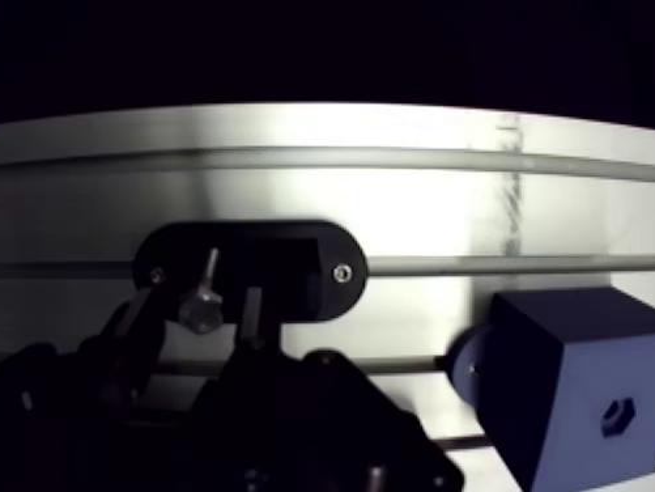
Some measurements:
Measured from the camera, the point at (599, 219) is 23.5 centimetres away.
The range from the camera to the point at (442, 230) is 22.9 centimetres.
A string stretched from the point at (89, 270) to the point at (481, 221) would measure 19.0 centimetres.
Of the point at (481, 221) and the point at (637, 410), the one with the larger depth is the point at (481, 221).
The point at (89, 270) lies at roughly 22.4 centimetres from the camera.
